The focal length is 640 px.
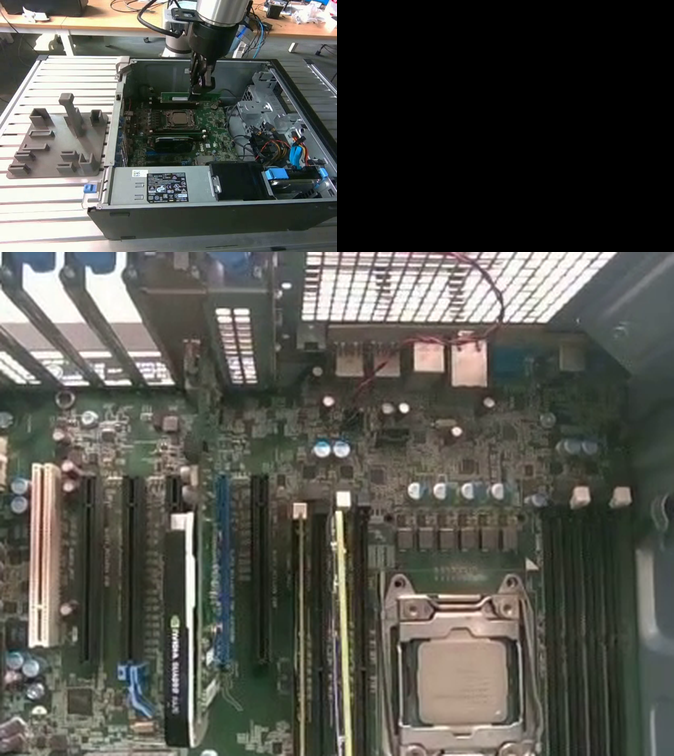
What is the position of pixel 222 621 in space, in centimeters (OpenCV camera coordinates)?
(-5.4, 5.5, 29.6)

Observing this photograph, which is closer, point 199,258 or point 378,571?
point 199,258

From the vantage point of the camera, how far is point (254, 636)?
298mm

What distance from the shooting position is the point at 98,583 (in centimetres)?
29.7

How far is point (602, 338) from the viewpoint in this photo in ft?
0.934

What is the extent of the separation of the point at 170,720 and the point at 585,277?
0.763 ft

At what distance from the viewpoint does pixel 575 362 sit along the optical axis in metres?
0.312

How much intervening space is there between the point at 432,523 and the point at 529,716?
0.345ft

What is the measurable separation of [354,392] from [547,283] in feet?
0.327

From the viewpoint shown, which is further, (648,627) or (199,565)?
(648,627)

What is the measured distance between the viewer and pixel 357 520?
1.021 ft

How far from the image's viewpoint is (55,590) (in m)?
0.293

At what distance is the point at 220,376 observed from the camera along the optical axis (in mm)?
293

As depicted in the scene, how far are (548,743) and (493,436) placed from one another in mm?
154

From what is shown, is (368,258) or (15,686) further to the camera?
(15,686)

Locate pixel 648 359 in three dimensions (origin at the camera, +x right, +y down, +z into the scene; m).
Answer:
(0.129, -0.060, 0.274)

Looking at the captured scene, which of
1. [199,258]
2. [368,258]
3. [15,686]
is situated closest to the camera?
[199,258]

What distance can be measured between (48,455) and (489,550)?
22.2 centimetres

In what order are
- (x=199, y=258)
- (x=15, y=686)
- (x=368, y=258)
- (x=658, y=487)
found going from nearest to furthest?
(x=199, y=258) → (x=368, y=258) → (x=15, y=686) → (x=658, y=487)

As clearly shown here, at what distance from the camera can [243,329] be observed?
0.245m

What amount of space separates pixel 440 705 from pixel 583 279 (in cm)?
19.4

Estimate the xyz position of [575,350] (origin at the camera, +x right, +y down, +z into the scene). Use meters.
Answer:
(0.113, -0.072, 0.313)

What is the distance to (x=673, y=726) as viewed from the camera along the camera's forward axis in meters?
0.294
